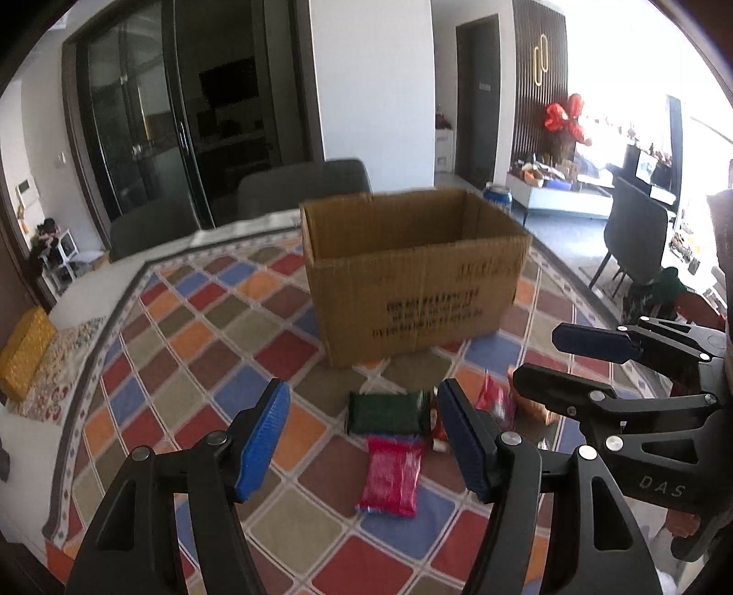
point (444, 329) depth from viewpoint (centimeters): 31.8
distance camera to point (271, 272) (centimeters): 49.5
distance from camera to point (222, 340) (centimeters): 37.6
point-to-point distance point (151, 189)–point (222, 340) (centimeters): 159.5
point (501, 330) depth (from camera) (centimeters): 35.8
